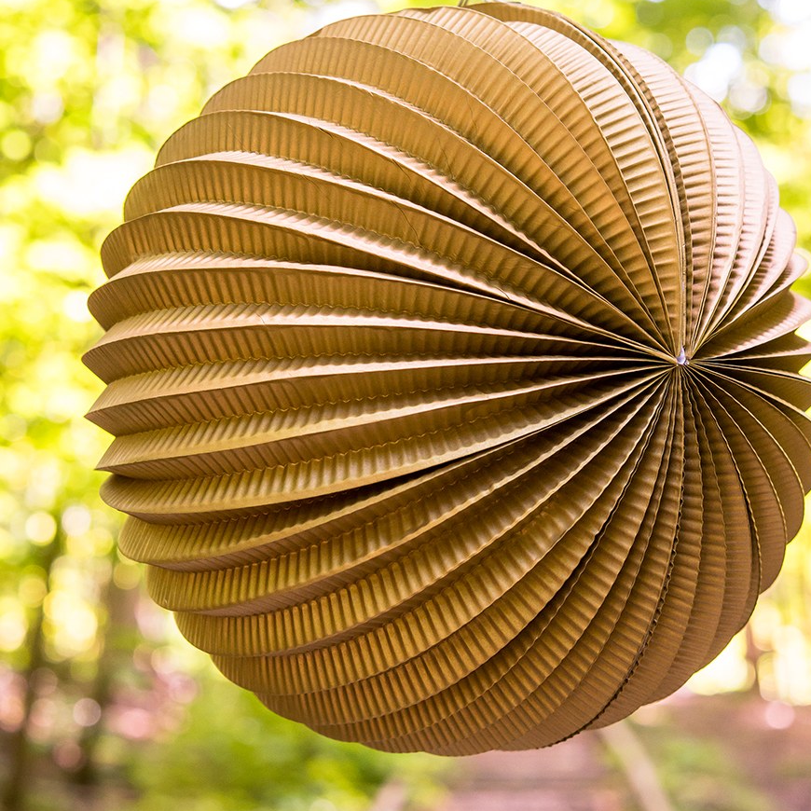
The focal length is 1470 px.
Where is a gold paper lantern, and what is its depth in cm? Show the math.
Location: (455, 378)
Edge pixels: (432, 9), (477, 748)
Size in pixels = sqrt((477 - 432)^2 + (748 - 9)^2) = 740 px
Physical size ≈ 23.0 cm
Distance = focal length * physical size / size in pixels = 1470 * 23.0 / 740 = 45.7 cm
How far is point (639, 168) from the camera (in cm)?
45.4
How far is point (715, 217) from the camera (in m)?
0.471
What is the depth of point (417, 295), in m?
0.438
